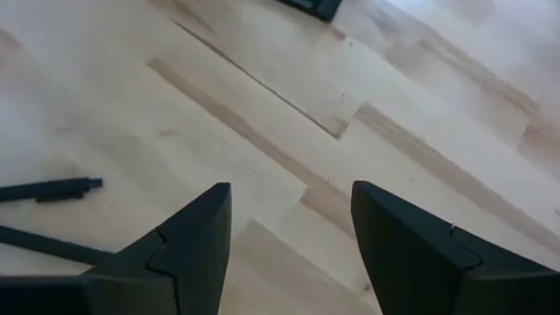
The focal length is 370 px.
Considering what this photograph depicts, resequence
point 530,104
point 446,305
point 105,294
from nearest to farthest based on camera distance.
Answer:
1. point 105,294
2. point 446,305
3. point 530,104

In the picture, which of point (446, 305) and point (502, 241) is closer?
point (446, 305)

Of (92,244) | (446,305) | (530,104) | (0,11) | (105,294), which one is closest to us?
(105,294)

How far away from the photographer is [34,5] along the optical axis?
0.893ft

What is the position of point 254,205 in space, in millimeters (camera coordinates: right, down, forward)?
(-18, 34, 263)

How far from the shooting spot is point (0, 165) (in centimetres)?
23.9

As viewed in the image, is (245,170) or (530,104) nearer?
(245,170)

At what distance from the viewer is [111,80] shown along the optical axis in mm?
268

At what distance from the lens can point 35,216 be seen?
0.771 feet

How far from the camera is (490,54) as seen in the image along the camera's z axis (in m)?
0.34

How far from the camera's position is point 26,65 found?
259mm

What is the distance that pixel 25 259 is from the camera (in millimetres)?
227

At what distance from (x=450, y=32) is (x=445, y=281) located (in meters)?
0.33

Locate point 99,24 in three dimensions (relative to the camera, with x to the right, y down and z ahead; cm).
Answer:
(-14.3, -10.5, 27.8)

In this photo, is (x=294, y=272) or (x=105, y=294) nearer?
(x=105, y=294)

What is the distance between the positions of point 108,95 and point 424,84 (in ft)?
0.85

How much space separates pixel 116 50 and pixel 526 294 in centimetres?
29.4

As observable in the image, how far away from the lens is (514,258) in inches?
2.62

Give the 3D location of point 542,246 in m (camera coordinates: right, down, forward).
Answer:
(0.205, 0.070, 0.297)

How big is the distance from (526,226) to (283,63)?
0.765ft

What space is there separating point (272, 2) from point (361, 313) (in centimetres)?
25.4

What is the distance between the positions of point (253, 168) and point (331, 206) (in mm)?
64

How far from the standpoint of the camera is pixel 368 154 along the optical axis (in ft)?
0.95
